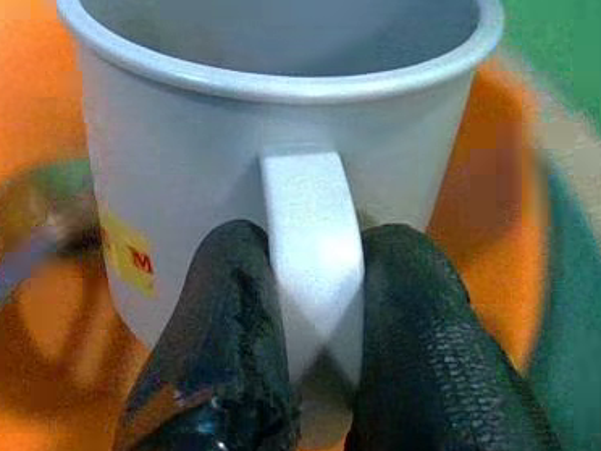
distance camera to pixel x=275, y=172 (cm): 9
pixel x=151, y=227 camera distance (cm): 12
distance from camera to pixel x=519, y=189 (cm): 17
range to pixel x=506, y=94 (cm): 18
